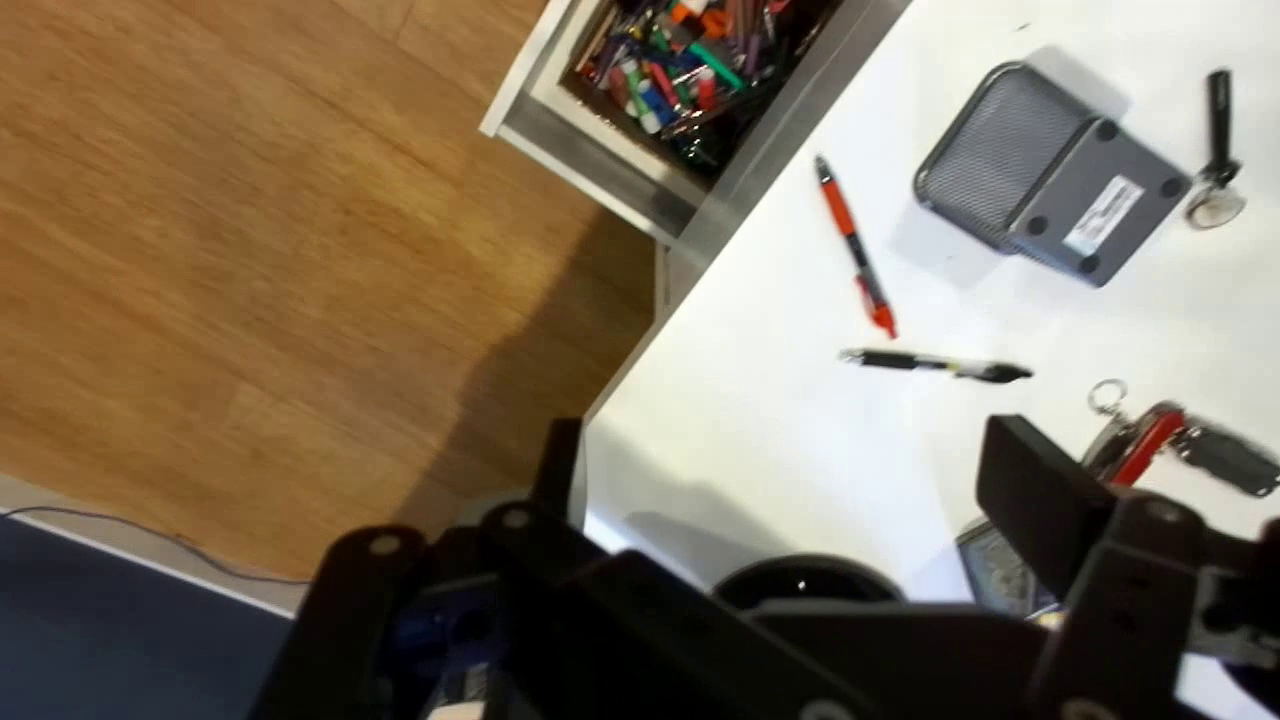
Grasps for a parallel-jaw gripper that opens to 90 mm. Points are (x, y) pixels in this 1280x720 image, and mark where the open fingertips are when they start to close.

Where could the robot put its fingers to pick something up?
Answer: [[1042, 273], [1121, 118]]

